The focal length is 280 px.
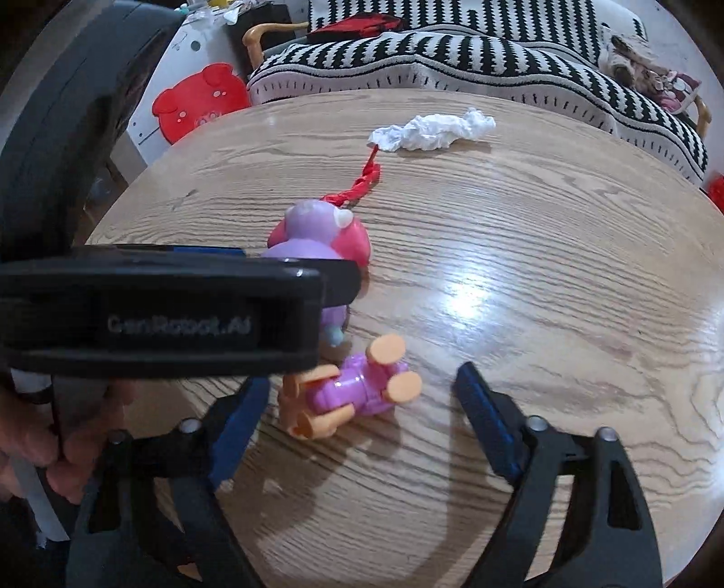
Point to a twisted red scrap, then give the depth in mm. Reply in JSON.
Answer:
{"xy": [357, 182], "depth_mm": 194}

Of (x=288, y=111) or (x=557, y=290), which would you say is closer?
(x=557, y=290)

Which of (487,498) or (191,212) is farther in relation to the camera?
(191,212)

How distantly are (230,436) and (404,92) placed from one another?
1.440 feet

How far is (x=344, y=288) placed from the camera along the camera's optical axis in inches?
4.43

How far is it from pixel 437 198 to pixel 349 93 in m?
0.30

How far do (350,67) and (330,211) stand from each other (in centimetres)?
76.8

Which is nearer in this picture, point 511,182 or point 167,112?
point 511,182

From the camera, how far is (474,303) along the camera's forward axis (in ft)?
0.46

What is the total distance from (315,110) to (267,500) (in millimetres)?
427

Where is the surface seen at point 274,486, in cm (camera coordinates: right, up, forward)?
(-4.2, -9.1, 10.5)

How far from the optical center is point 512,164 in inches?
7.86

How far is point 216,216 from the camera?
22.2 cm

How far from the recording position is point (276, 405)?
12.7 cm

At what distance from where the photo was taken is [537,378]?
11.3 cm

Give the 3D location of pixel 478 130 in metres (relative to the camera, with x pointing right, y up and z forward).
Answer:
(0.104, 0.150, 0.202)

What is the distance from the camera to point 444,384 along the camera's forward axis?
0.396ft

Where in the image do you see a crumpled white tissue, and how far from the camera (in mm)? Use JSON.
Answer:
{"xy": [434, 129], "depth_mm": 203}

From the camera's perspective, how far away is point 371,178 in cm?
19.7

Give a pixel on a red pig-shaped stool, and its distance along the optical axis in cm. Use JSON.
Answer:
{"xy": [198, 104], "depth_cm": 65.0}
